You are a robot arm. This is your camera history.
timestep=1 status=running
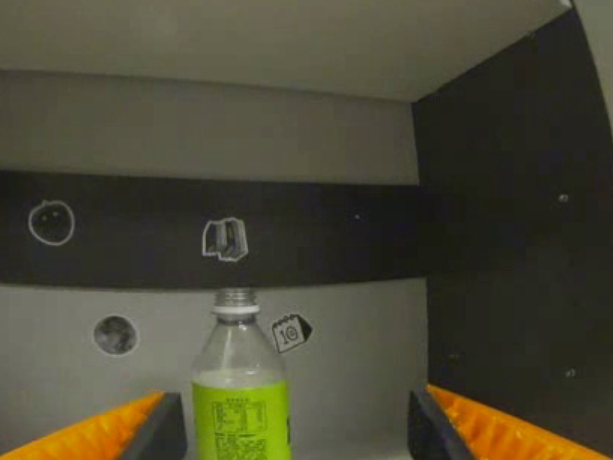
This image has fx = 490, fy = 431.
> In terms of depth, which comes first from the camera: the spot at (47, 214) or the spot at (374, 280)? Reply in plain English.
Between the spot at (47, 214) and the spot at (374, 280), the one more in the foreground is the spot at (47, 214).
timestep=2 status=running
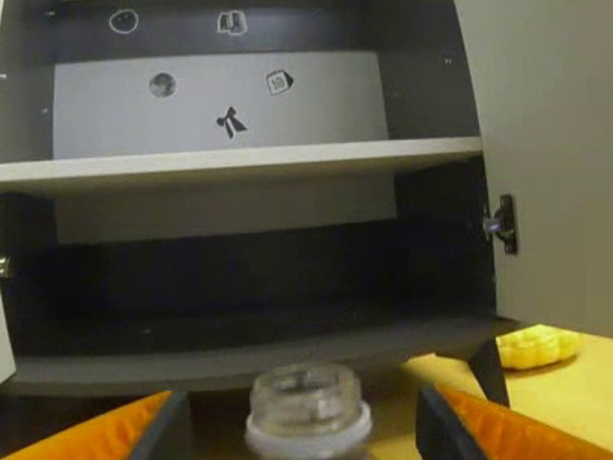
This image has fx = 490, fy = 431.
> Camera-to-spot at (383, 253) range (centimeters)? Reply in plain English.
From the viewpoint of this photo, the spot at (383, 253) is 69.6 centimetres away.
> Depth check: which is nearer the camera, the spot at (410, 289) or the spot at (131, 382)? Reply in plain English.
Of the spot at (131, 382) and the spot at (410, 289), the one nearer the lens is the spot at (131, 382).
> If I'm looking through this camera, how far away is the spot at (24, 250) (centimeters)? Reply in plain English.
The spot at (24, 250) has a depth from the camera of 44.3 centimetres.
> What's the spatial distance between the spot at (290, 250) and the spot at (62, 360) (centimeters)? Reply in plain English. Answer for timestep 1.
The Euclidean distance from the spot at (290, 250) to the spot at (62, 360) measures 25.5 centimetres.
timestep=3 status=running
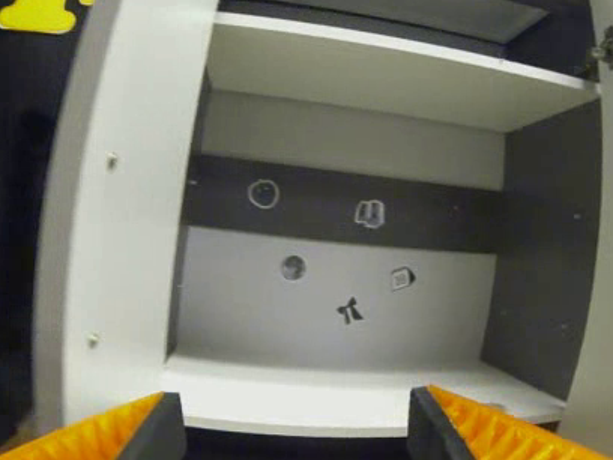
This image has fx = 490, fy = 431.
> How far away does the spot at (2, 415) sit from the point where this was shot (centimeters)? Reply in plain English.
In camera coordinates, the spot at (2, 415) has a depth of 83.0 centimetres.
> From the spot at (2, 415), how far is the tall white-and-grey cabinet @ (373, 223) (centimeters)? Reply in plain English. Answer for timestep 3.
distance from the spot at (2, 415) to the tall white-and-grey cabinet @ (373, 223) is roughly 90.9 centimetres
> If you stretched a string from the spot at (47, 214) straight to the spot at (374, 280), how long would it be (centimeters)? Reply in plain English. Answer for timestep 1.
The vector from the spot at (47, 214) to the spot at (374, 280) has a length of 33.6 centimetres.
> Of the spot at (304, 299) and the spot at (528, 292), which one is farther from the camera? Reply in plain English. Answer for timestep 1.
Ranking the spot at (528, 292) and the spot at (304, 299) by depth, the farther comes out as the spot at (304, 299).
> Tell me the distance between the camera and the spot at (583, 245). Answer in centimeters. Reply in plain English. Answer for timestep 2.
The distance between the lens and the spot at (583, 245) is 34.8 centimetres.
